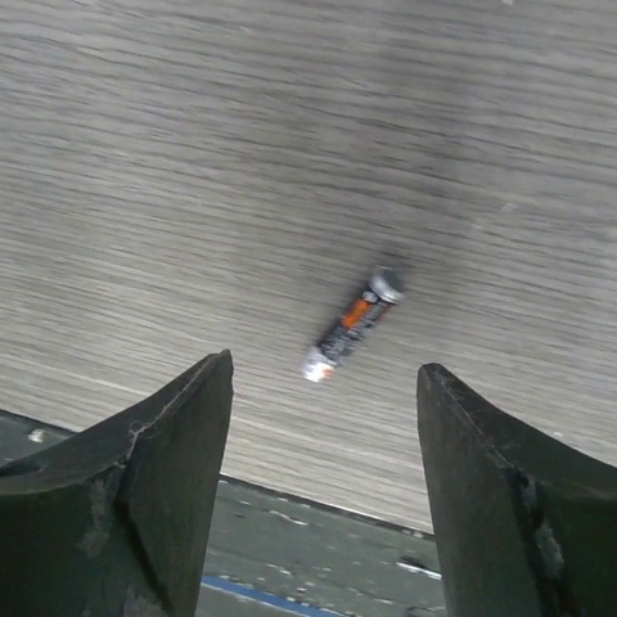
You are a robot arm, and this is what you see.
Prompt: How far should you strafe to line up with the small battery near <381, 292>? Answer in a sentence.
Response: The sideways correction needed to align the end effector with the small battery near <381, 292> is 1.7 centimetres to the right.

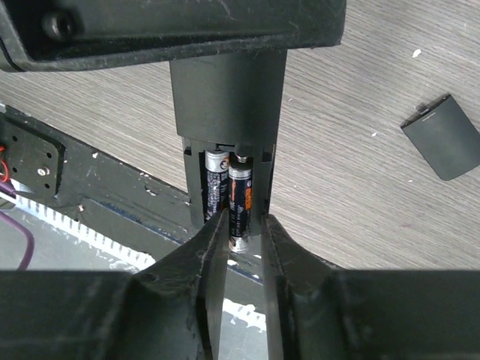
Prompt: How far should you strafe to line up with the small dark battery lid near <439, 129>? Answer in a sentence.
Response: The sideways correction needed to align the end effector with the small dark battery lid near <439, 129> is 13.8 centimetres to the right.

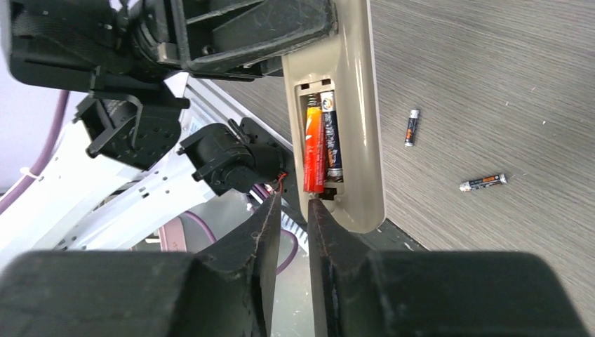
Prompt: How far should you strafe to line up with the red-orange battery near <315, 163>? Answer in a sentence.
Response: The sideways correction needed to align the end effector with the red-orange battery near <315, 163> is 1.1 centimetres to the right.

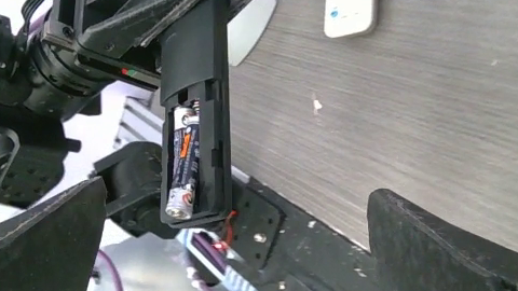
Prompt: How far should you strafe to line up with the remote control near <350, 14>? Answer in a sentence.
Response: The sideways correction needed to align the end effector with the remote control near <350, 14> is 9.7 centimetres to the right.

